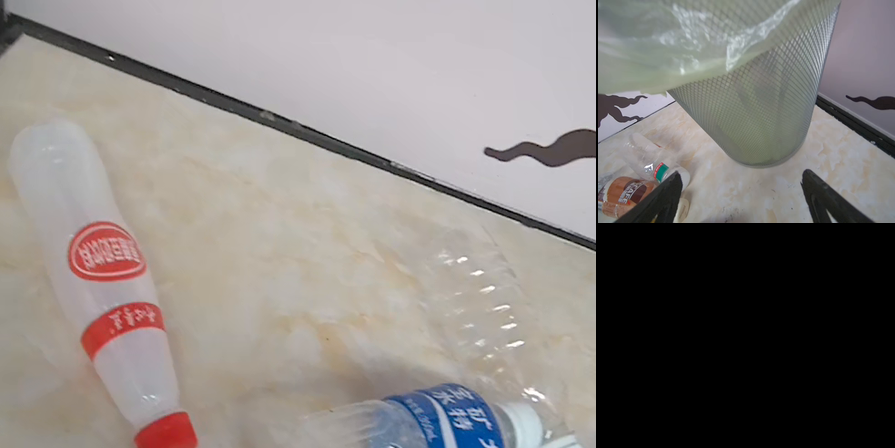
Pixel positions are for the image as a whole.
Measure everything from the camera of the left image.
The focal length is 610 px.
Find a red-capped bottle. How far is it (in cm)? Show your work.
Location: (107, 291)
Endpoints: (63, 309), (153, 276)
Apparent span = sqrt((153 - 63)^2 + (309 - 276)^2) = 96 px
Real span ≈ 5.0 cm
Depth = focal length * real span / apparent span = 610 * 5.0 / 96 = 31.8 cm
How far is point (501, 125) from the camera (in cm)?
52.7
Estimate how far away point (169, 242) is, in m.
0.42
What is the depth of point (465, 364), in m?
0.42
